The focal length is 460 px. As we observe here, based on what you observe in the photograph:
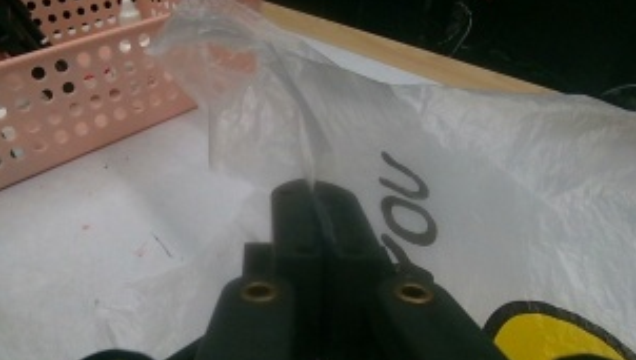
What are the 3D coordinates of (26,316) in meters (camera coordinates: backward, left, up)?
(-0.210, 0.145, -0.068)

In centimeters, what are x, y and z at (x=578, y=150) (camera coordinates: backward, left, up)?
(-29.7, -15.8, 1.7)

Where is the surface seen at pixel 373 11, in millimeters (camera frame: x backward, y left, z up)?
(-1710, -195, 605)

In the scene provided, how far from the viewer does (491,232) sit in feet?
0.847

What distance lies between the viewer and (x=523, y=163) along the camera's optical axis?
292 mm

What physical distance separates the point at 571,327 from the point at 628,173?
12.0 cm

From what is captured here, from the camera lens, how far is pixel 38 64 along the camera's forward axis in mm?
266

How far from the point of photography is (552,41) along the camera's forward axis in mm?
1671

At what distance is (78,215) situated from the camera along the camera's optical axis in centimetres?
27.0

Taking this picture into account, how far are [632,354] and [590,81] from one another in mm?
1634

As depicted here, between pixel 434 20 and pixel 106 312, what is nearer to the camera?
pixel 106 312

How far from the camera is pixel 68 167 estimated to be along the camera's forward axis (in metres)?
0.309

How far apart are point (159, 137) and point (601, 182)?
0.958 feet

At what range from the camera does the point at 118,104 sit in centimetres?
32.0

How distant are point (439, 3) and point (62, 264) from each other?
182.2 centimetres

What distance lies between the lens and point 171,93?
1.152ft

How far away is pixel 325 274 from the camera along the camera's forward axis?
8.2cm

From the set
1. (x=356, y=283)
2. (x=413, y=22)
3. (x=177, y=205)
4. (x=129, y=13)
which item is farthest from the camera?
(x=413, y=22)

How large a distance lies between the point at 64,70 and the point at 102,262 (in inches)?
5.12

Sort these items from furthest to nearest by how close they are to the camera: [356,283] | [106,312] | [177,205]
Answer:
[177,205] > [106,312] > [356,283]

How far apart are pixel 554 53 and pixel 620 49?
0.209 meters

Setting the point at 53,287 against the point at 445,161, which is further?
the point at 445,161

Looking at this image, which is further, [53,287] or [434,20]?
[434,20]
